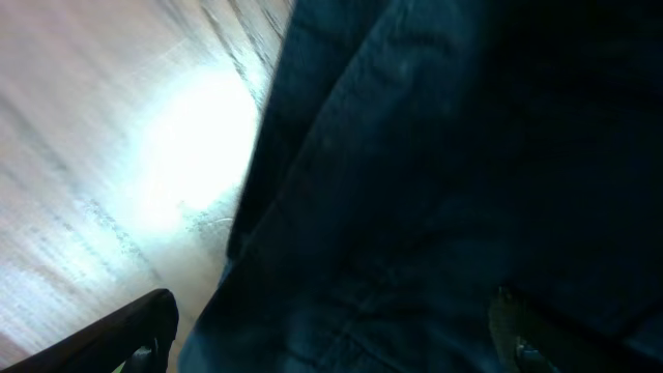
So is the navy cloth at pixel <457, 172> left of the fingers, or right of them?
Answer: Right.
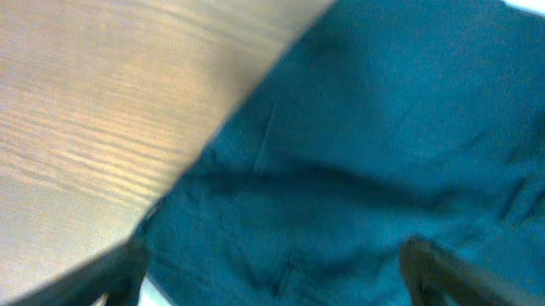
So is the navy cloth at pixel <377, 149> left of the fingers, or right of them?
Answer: Right.
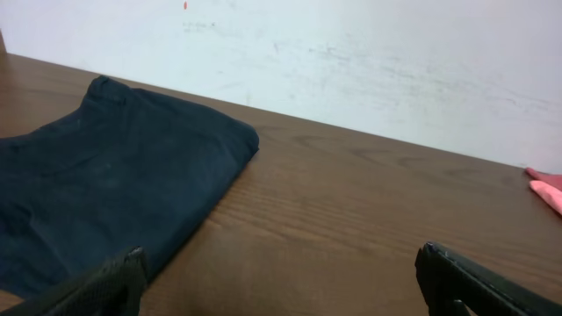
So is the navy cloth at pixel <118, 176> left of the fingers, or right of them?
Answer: Left.
